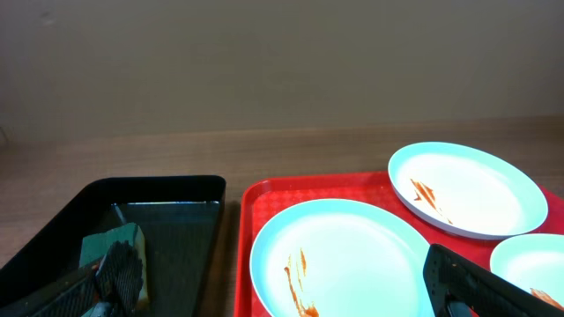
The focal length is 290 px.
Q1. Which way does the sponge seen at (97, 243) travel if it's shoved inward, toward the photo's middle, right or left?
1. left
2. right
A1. 2

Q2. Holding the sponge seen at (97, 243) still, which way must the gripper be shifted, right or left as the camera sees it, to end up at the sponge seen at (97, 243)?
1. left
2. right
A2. 1

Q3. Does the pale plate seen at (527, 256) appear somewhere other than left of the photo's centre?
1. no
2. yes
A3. 2

